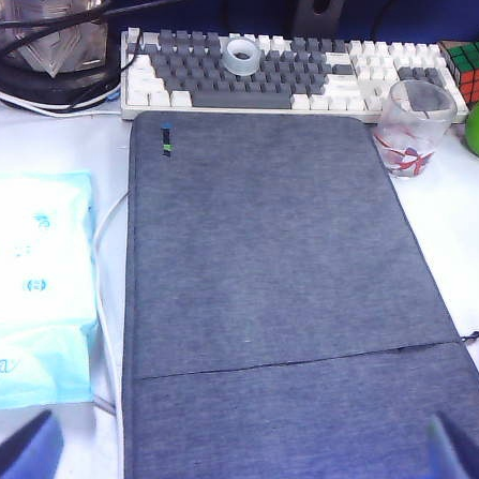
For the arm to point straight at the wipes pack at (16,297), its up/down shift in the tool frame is 131 millimetres down.
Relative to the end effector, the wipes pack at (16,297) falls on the left.
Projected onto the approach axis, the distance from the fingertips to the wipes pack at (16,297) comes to 207 millimetres.
